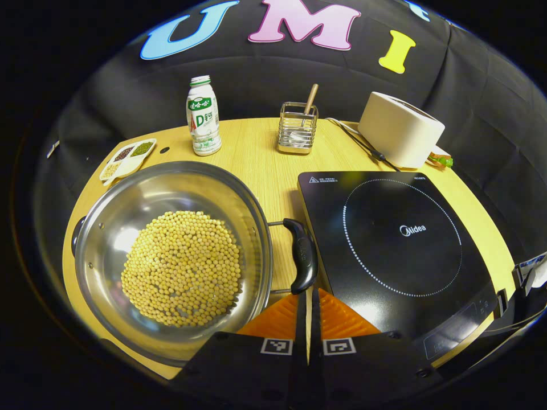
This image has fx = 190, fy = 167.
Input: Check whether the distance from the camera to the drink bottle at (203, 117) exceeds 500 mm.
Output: no
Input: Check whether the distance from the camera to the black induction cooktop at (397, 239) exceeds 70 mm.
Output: yes
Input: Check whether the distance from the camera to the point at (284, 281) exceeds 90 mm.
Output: yes
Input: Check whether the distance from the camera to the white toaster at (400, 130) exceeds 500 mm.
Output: no
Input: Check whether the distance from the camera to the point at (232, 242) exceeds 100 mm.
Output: yes
